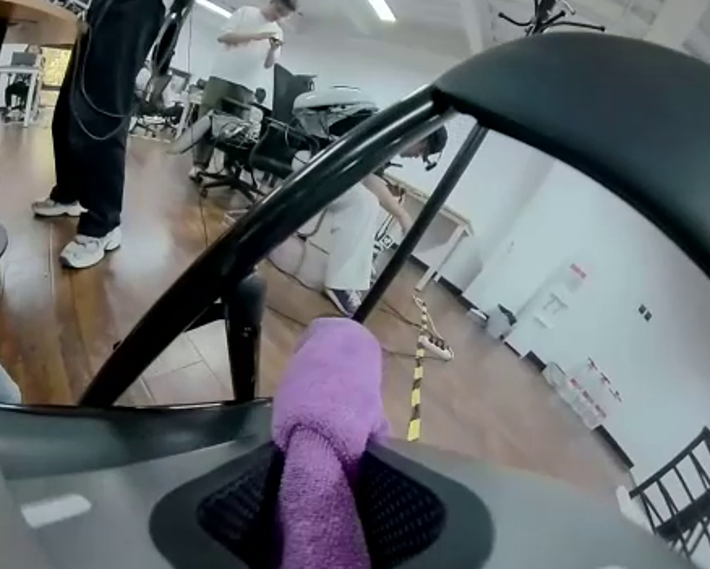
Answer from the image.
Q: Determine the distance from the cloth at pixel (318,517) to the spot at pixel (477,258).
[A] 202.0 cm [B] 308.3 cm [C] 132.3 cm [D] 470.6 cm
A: [B]
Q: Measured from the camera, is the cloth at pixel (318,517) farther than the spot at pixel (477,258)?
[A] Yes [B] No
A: [B]
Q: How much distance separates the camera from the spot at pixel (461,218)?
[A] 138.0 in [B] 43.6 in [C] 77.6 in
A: [C]
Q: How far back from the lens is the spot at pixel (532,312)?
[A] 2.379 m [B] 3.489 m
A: [A]
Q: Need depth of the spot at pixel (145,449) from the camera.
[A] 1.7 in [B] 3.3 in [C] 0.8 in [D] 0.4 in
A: [B]
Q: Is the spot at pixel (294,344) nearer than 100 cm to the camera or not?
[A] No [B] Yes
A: [B]
